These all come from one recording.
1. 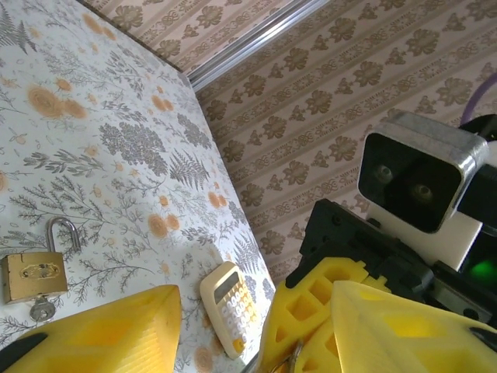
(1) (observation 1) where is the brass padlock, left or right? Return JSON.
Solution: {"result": "left"}
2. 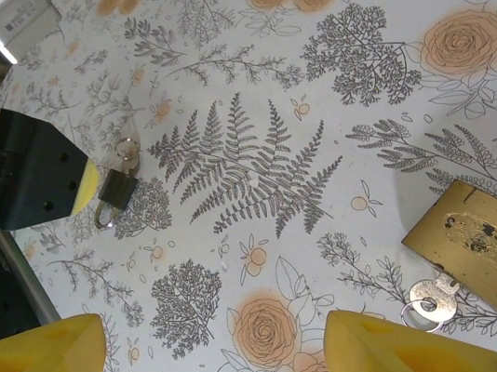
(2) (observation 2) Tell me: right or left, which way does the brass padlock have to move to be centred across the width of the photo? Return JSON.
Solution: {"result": "left"}
